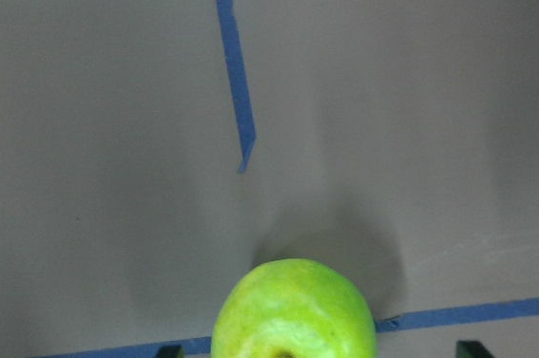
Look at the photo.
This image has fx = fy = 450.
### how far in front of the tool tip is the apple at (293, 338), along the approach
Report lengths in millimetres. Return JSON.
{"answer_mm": 33}

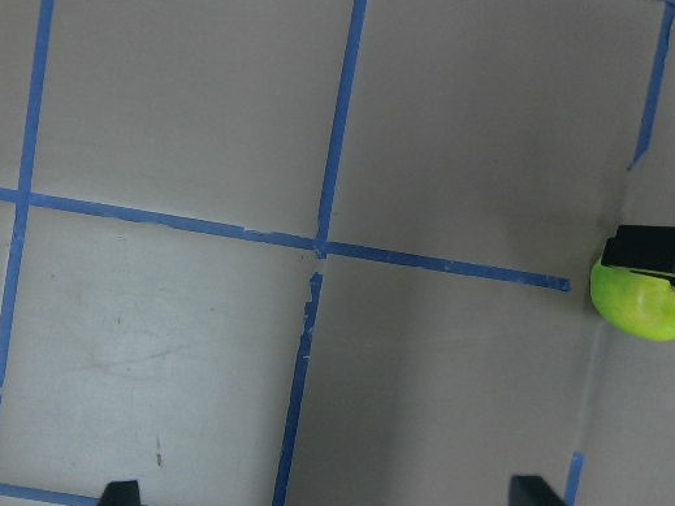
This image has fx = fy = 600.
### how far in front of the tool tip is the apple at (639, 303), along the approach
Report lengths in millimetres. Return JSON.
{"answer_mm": 277}

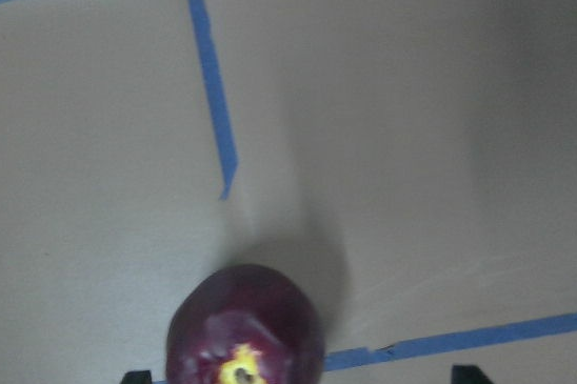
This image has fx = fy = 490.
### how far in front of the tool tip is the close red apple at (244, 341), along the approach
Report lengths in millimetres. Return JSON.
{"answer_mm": 42}

